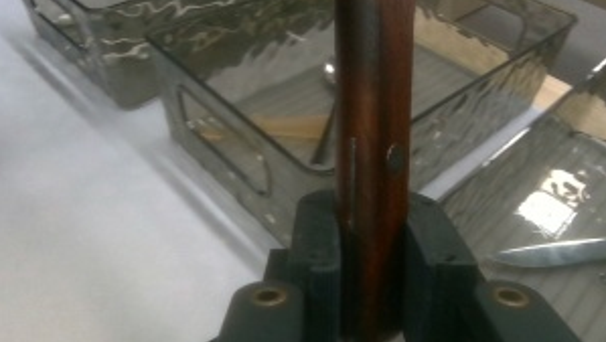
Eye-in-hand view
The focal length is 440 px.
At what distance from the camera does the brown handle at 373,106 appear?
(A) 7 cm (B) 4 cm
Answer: (A) 7 cm
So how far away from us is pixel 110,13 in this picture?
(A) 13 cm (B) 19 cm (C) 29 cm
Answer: (C) 29 cm
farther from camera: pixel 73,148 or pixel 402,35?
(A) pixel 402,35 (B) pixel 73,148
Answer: (B) pixel 73,148
